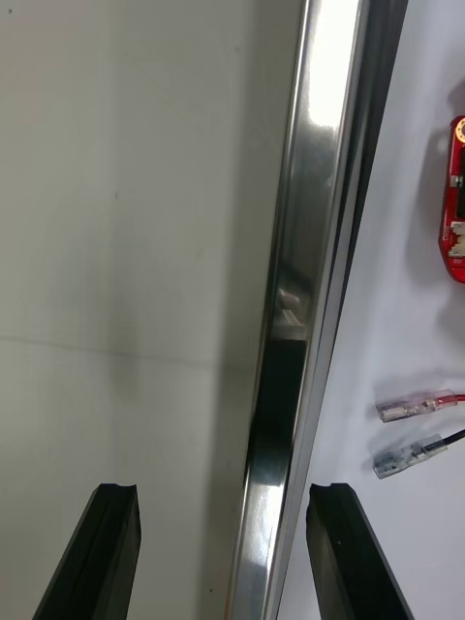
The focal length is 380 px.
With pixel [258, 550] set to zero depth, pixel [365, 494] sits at three centimetres.
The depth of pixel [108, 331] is twelve centimetres.
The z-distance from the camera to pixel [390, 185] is ten centimetres.
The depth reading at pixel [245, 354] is twelve centimetres.
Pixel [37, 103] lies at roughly ten centimetres from the camera.
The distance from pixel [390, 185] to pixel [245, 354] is six centimetres.
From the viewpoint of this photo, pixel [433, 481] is twelve centimetres away.
